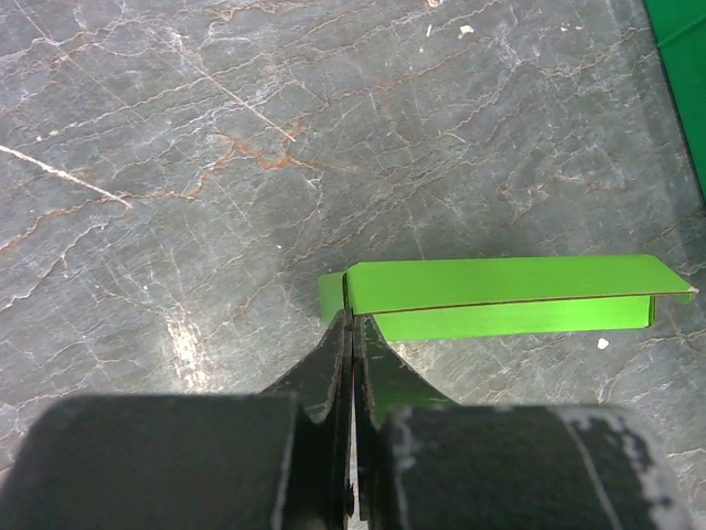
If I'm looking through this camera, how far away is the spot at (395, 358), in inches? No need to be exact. 4 in, roughly.
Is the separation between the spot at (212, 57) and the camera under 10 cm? No.
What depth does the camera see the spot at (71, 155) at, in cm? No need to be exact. 21 cm.
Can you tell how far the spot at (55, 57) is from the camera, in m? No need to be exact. It's 0.21 m away.
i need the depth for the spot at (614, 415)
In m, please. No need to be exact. It's roughly 0.03 m from the lens.
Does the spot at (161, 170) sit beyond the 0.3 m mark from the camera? No.
